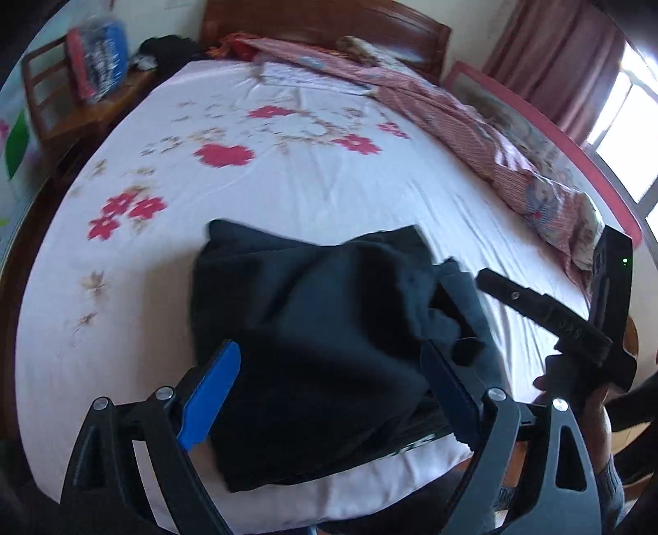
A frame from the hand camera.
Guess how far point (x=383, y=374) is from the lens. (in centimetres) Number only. 15.6
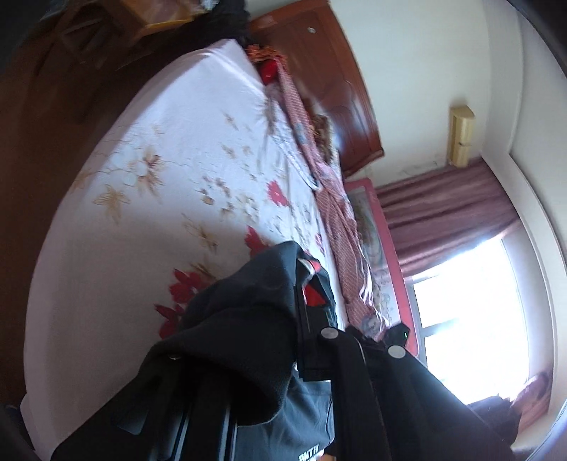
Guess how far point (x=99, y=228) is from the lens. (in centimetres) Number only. 14.0
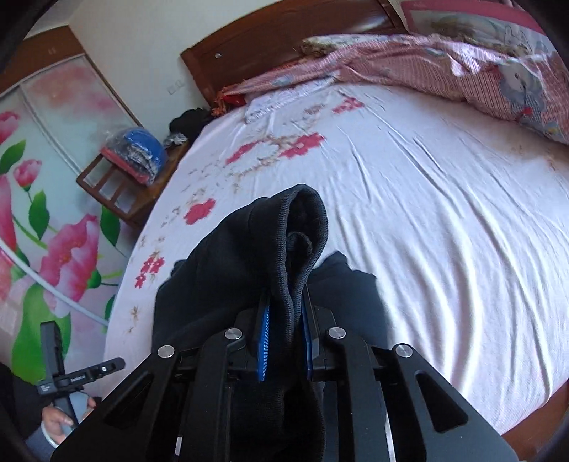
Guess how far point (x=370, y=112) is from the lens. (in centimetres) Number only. 46.0
